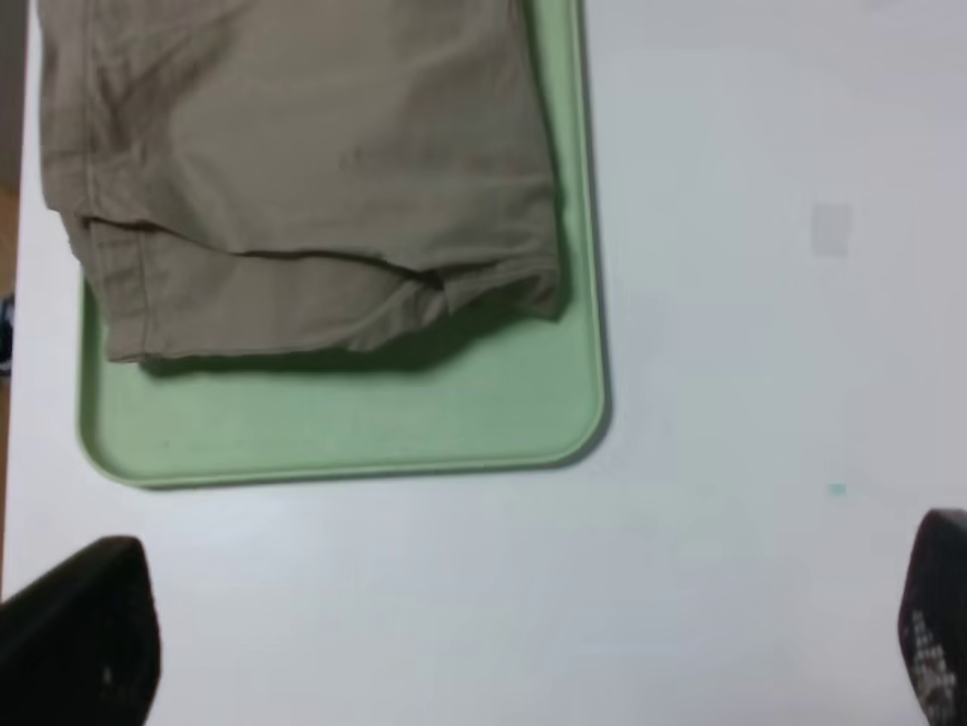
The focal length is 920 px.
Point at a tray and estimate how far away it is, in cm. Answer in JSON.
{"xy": [349, 430], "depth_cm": 46.0}
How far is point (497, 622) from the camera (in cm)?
44.2
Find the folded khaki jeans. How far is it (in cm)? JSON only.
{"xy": [302, 197], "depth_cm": 42.4}
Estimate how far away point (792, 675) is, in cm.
43.4
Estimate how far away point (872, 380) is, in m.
0.460
